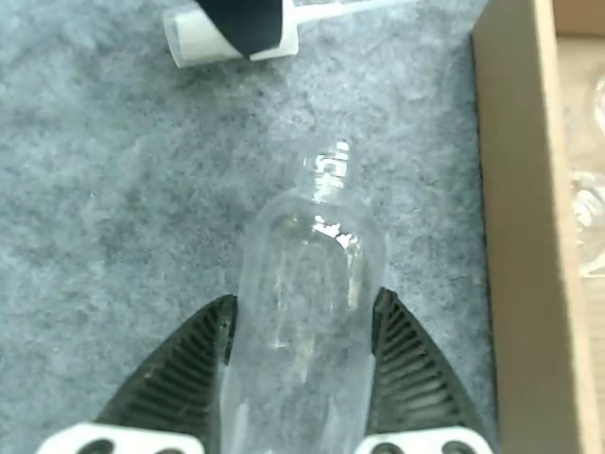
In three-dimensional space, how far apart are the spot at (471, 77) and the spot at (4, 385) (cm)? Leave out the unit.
19.1
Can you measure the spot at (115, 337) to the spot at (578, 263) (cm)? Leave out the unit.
13.7
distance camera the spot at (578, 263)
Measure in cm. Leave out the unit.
11.0
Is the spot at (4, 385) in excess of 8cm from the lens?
Yes.
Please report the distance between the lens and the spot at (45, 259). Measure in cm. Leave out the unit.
13.9
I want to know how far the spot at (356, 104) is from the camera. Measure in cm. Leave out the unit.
15.4
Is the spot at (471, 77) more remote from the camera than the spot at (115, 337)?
Yes.
